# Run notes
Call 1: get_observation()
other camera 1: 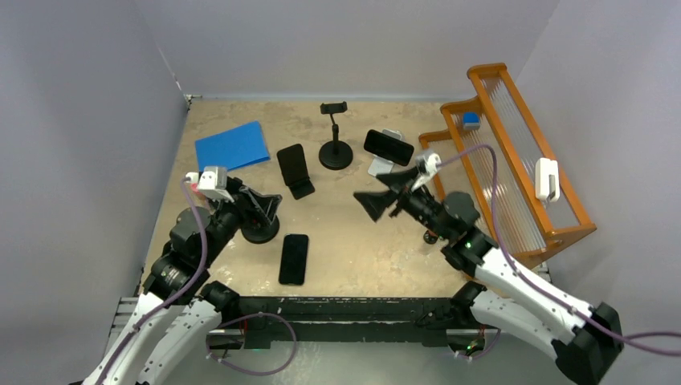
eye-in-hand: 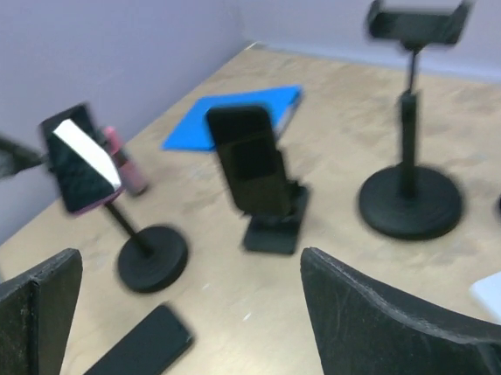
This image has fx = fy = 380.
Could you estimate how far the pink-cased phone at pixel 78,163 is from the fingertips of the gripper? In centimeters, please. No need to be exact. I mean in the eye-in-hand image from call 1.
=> 32 centimeters
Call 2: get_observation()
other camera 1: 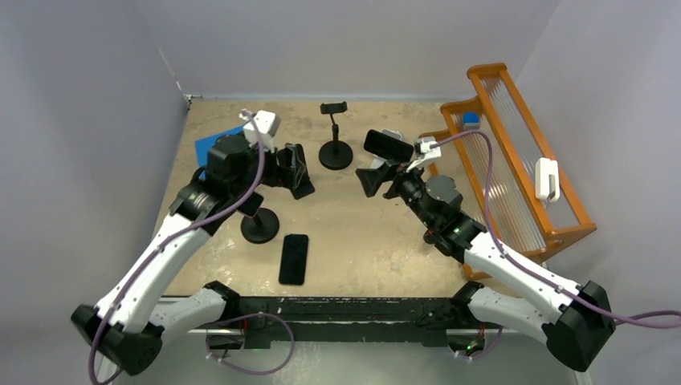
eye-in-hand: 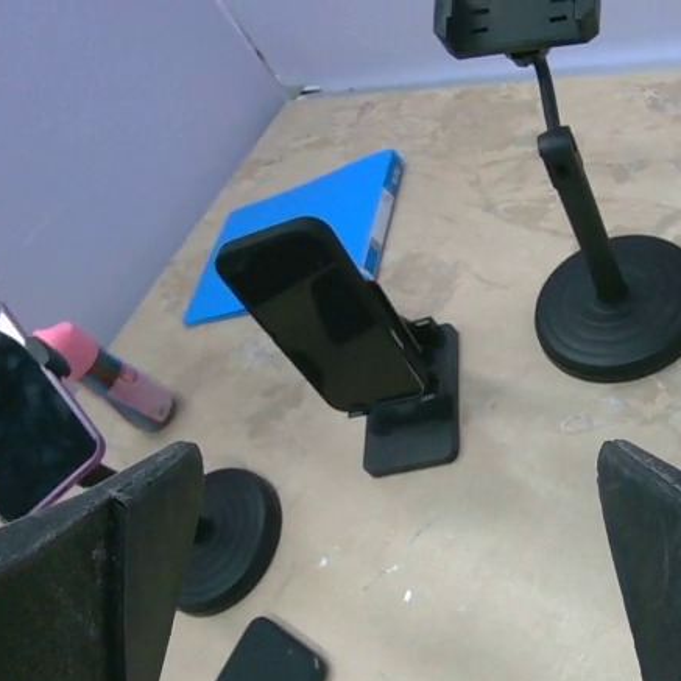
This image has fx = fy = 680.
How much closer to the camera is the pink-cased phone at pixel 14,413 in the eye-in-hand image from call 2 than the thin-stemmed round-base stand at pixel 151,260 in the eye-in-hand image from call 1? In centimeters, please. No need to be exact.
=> 13 centimeters
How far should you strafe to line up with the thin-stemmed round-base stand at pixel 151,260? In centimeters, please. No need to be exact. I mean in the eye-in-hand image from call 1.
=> Left by 6 centimeters
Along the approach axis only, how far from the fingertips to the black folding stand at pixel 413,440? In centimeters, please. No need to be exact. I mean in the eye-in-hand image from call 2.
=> 18 centimeters
